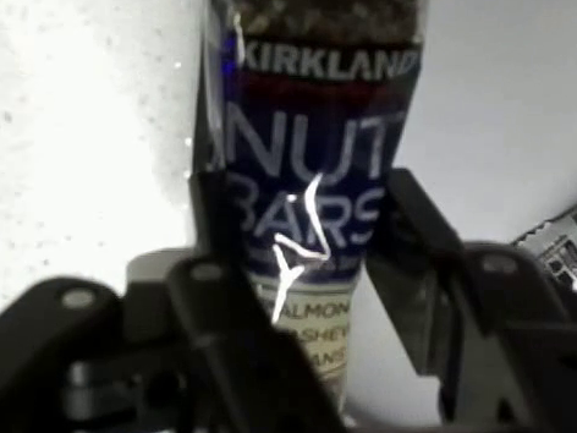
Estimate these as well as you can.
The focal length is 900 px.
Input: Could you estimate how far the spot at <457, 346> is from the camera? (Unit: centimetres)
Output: Roughly 13.4 cm from the viewpoint.
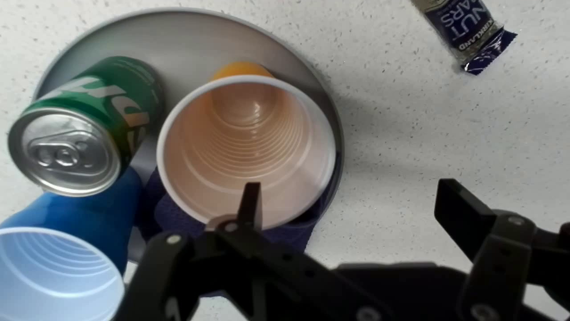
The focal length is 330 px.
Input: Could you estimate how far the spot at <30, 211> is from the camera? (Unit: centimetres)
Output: Roughly 19.5 cm from the viewpoint.
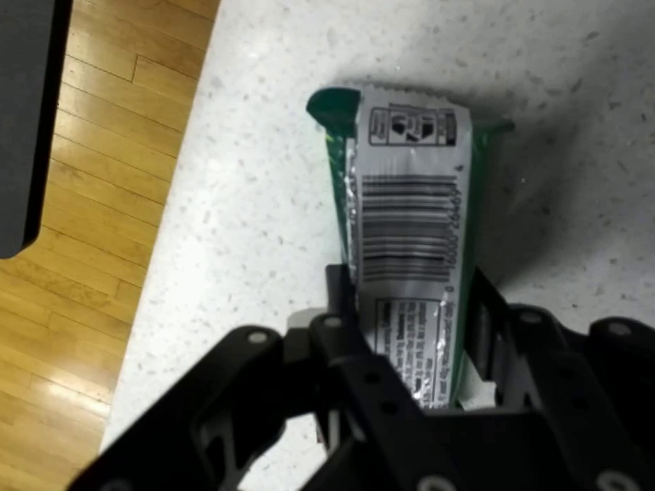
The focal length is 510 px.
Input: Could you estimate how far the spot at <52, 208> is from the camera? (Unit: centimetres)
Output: Roughly 113.5 cm from the viewpoint.
